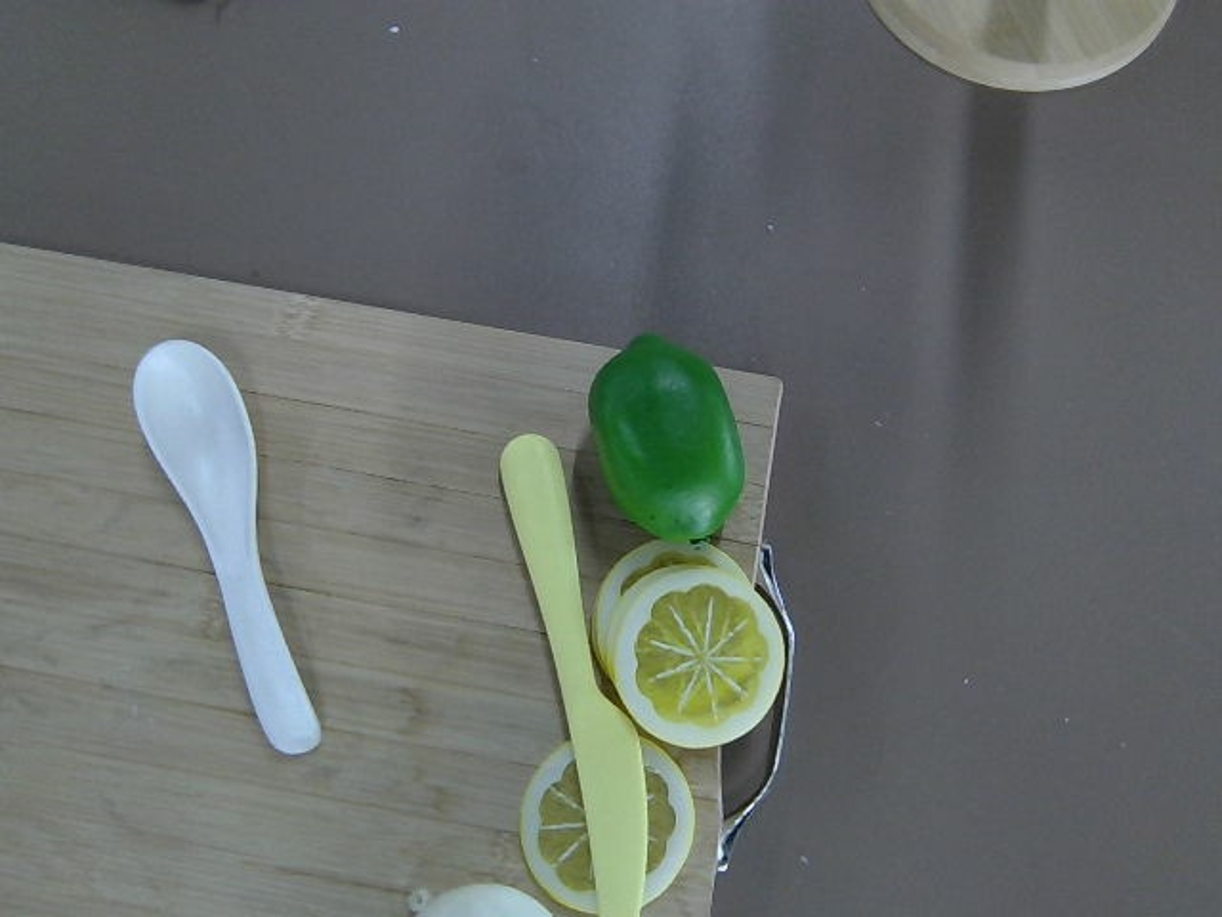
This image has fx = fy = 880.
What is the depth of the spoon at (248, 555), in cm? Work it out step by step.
Physical span ≈ 14.9 cm
Opposite edges: (163, 342), (320, 734)
Span in pixels = √((320 − 163)² + (734 − 342)²) = 422 px
Distance from the camera = focal length × physical span ÷ span in pixels = 880 × 14.9 ÷ 422 = 31.1 cm
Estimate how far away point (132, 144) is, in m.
0.363
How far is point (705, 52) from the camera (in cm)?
38.0
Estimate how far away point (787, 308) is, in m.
0.357
